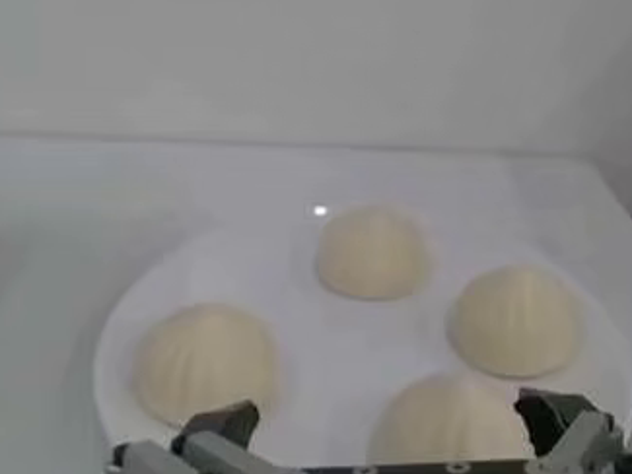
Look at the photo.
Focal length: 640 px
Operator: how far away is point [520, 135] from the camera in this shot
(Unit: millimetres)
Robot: 675
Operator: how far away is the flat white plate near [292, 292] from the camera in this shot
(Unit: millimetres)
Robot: 455
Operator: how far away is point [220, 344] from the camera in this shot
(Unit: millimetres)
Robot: 370
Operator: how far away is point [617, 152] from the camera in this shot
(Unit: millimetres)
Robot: 675
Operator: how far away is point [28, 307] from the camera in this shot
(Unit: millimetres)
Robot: 449
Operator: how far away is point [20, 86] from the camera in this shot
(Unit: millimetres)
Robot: 684
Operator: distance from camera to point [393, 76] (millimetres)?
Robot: 650
